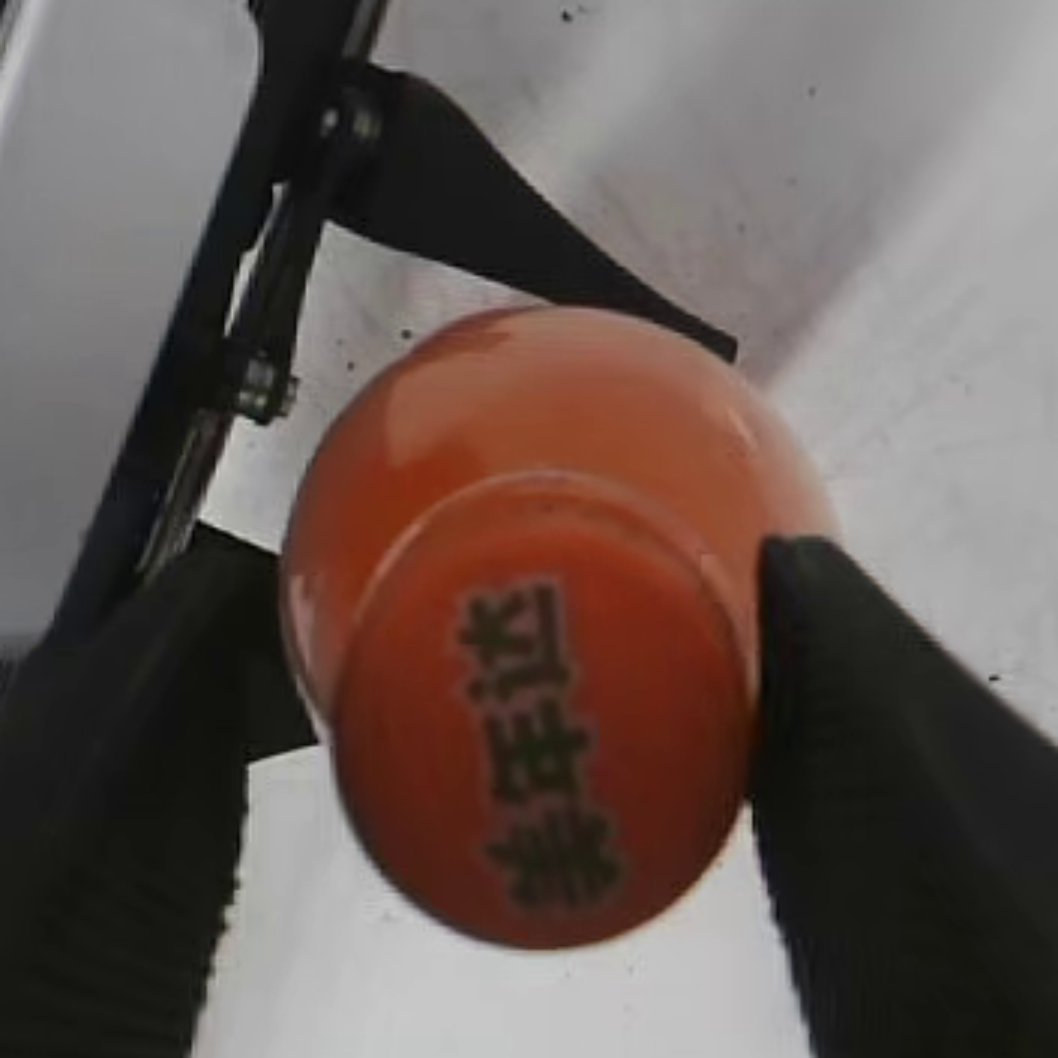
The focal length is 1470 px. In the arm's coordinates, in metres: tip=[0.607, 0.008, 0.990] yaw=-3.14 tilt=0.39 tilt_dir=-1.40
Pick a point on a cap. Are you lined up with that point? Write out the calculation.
Cap: pixel (540, 714)
Spot straight below the gripper: (502, 665)
Error right in the picture ≈ 0.004 m
Error up in the picture ≈ 0.002 m
Picture right, in the arm's axes = (cos(yaw), sin(yaw)) = (cos(-3.14), sin(-3.14)) = (-1.000, -0.002)
Picture up, in the arm's axes = (-sin(yaw), cos(yaw)) = (0.002, -1.000)
Move = error right * picture right + error up * picture up = 0.004 * (-1.000, -0.002) + 0.002 * (0.002, -1.000) = (-0.004, -0.002) m
Target = tip + move = (0.607, 0.008) + (-0.004, -0.002) = (0.603, 0.006) m
Distance to move = sqrt((-0.004)^2 + (-0.002)^2) = 0.004 m
Lined up (within 0.02 m)? 0.004 < 0.02, so yes
